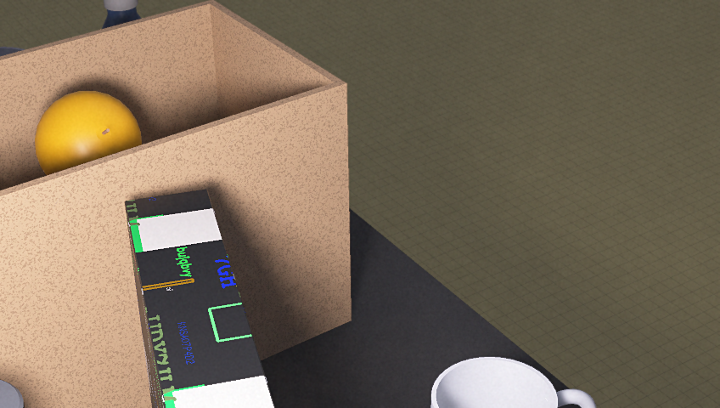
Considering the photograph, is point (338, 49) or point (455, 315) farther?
point (338, 49)

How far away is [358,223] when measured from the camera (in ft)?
3.764

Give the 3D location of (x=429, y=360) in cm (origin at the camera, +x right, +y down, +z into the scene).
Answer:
(5.5, 12.5, 97.5)

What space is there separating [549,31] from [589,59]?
0.193 m

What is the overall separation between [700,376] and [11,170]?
4.478 feet

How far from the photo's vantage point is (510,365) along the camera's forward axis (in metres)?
0.842

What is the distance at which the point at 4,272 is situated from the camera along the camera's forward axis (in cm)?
80.0

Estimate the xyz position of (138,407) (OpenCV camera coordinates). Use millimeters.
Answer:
(-167, 154, 922)

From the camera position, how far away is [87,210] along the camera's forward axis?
81.8 centimetres

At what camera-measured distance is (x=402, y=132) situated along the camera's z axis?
2.740 metres

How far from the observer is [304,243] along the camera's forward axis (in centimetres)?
95.0

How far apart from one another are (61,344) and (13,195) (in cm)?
12.8

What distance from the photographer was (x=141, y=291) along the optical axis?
0.729 meters

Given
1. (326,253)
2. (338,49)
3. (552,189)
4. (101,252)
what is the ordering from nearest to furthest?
(101,252), (326,253), (552,189), (338,49)

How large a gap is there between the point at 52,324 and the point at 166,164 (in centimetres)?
13.5

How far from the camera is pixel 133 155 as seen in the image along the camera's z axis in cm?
82.0

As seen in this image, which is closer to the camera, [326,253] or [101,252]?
[101,252]

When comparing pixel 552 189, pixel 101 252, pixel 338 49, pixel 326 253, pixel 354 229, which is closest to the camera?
pixel 101 252

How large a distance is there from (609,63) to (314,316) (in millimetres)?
2184

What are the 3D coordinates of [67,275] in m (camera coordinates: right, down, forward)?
(-0.199, 0.049, 0.831)

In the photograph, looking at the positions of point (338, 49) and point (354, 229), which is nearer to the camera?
point (354, 229)

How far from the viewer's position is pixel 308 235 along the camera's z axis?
3.112 ft

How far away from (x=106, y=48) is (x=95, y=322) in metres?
0.249
